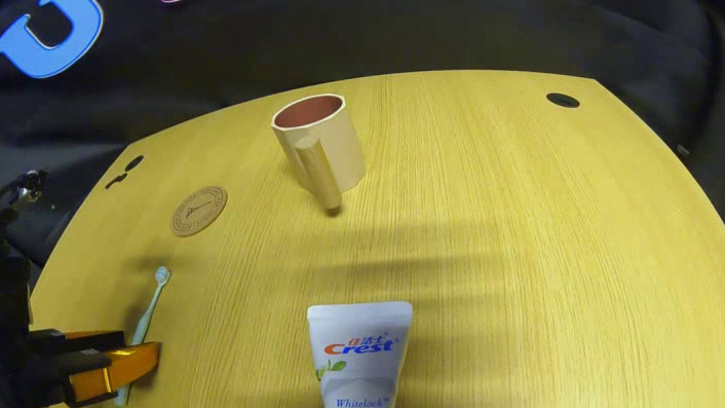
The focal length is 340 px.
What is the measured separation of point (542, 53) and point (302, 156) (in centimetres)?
51.2

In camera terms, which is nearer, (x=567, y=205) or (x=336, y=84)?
(x=567, y=205)

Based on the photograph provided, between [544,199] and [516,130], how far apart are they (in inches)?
5.76

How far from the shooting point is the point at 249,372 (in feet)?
0.741

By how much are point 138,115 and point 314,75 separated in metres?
0.435

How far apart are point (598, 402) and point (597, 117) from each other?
0.450 m

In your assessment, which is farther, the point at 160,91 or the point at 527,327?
the point at 160,91

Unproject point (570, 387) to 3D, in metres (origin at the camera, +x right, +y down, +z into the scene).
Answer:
(0.154, 0.137, 0.166)

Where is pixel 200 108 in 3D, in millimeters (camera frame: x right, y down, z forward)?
(-351, -263, 652)

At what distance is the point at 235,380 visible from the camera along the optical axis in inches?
8.72

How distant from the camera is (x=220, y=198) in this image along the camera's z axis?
41.0cm

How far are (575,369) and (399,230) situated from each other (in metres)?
0.206

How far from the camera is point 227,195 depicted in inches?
16.29

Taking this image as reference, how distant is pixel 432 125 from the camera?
17.07 inches

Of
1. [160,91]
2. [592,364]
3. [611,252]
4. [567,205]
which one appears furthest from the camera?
[160,91]

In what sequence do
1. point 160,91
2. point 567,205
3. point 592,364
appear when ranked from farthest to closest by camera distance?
point 160,91 → point 567,205 → point 592,364

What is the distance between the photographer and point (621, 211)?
0.272 metres

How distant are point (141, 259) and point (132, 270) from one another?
0.021 metres

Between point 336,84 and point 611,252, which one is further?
point 336,84

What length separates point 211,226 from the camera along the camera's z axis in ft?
1.232

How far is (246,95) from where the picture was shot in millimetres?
630

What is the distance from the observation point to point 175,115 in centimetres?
66.0

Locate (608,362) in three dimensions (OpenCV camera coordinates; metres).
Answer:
(0.191, 0.120, 0.171)
